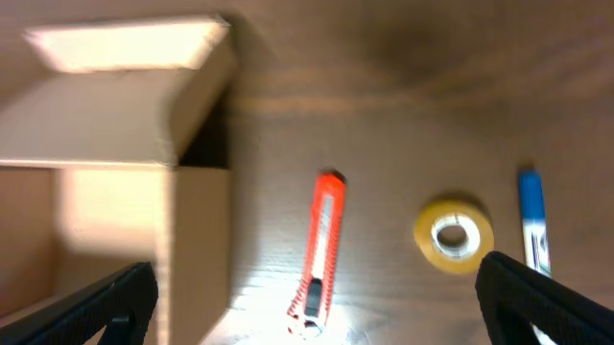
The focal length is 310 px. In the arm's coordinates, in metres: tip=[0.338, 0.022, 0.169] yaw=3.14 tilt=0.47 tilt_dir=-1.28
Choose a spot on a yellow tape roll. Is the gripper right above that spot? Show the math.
Yellow tape roll: at (457, 259)
Spot straight below the gripper: (334, 215)
Offset right in the picture ~ 0.097 m
Offset up in the picture ~ -0.032 m
Picture right, in the arm's axes = (cos(yaw), sin(yaw)) = (cos(3.14), sin(3.14)) = (-1.000, 0.002)
Picture up, in the arm's axes = (-sin(yaw), cos(yaw)) = (-0.002, -1.000)
Move = offset right * picture right + offset up * picture up = 0.097 * (-1.000, 0.002) + (-0.032) * (-0.002, -1.000) = (-0.097, 0.032) m
New position = tip + move = (0.338, 0.022) + (-0.097, 0.032) = (0.241, 0.054) m
Length of the move = sqrt((-0.097)**2 + 0.032**2) = 0.102 m
Lined up (within 0.02 m)? 0.102 >= 0.02, so no
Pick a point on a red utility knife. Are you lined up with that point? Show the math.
Red utility knife: at (308, 311)
Spot straight below the gripper: (334, 215)
Offset right in the picture ~ -0.023 m
Offset up in the picture ~ -0.085 m
Picture right, in the arm's axes = (cos(yaw), sin(yaw)) = (cos(3.14), sin(3.14)) = (-1.000, 0.002)
Picture up, in the arm's axes = (-sin(yaw), cos(yaw)) = (-0.002, -1.000)
Move = offset right * picture right + offset up * picture up = -0.023 * (-1.000, 0.002) + (-0.085) * (-0.002, -1.000) = (0.023, 0.085) m
New position = tip + move = (0.338, 0.022) + (0.023, 0.085) = (0.361, 0.107) m
Length of the move = sqrt(0.023**2 + 0.085**2) = 0.088 m
Lined up (within 0.02 m)? 0.088 >= 0.02, so no
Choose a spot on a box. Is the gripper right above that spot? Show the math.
Box: at (106, 209)
Spot straight below the gripper: (334, 215)
Offset right in the picture ~ -0.226 m
Offset up in the picture ~ 0.001 m
Picture right, in the arm's axes = (cos(yaw), sin(yaw)) = (cos(3.14), sin(3.14)) = (-1.000, 0.002)
Picture up, in the arm's axes = (-sin(yaw), cos(yaw)) = (-0.002, -1.000)
Move = offset right * picture right + offset up * picture up = -0.226 * (-1.000, 0.002) + 0.001 * (-0.002, -1.000) = (0.226, -0.001) m
New position = tip + move = (0.338, 0.022) + (0.226, -0.001) = (0.564, 0.021) m
Length of the move = sqrt(0.226**2 + (-0.001)**2) = 0.226 m
Lined up (within 0.02 m)? 0.226 >= 0.02, so no
